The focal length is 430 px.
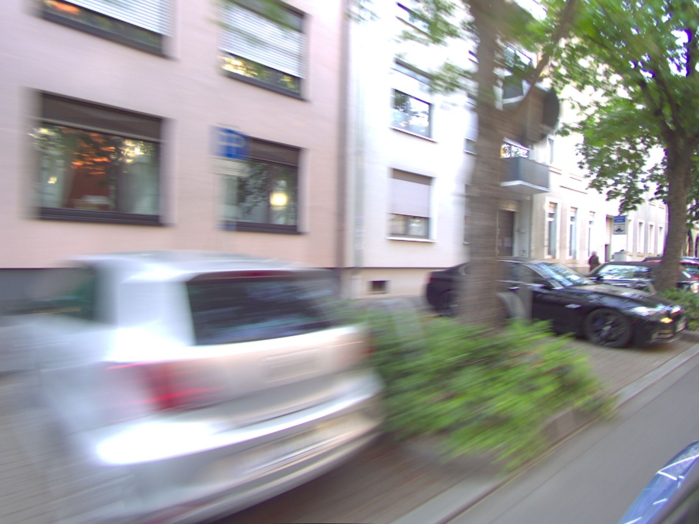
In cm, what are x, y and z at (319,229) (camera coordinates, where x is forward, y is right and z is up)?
(1034, -73, 76)

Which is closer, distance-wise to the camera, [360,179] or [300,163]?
[300,163]

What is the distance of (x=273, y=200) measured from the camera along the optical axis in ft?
31.6

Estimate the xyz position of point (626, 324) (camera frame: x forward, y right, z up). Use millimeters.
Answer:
(7498, 4570, -997)

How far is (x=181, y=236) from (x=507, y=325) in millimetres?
6722

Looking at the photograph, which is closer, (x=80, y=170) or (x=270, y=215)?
(x=270, y=215)

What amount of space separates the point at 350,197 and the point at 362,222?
696 mm

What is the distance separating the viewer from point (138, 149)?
8060 millimetres

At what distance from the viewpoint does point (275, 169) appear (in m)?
9.89

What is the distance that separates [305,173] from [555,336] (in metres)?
6.10

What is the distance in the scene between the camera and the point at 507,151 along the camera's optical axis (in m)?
4.12

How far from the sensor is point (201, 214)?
8.31 m

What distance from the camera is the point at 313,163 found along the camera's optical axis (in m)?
10.2

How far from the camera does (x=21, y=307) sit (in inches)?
129

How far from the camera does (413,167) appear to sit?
41.8 feet

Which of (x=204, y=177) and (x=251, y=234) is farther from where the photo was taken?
(x=251, y=234)

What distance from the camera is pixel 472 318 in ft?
32.1

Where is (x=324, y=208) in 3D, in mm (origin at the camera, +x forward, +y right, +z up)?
(10453, -618, 1250)

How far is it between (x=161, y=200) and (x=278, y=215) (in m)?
2.96

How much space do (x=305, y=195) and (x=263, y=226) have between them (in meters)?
1.30

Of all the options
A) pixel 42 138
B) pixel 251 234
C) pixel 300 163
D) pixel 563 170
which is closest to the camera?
pixel 42 138

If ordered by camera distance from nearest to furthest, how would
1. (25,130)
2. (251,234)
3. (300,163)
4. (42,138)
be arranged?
1. (25,130)
2. (42,138)
3. (251,234)
4. (300,163)

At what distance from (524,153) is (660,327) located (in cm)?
1268
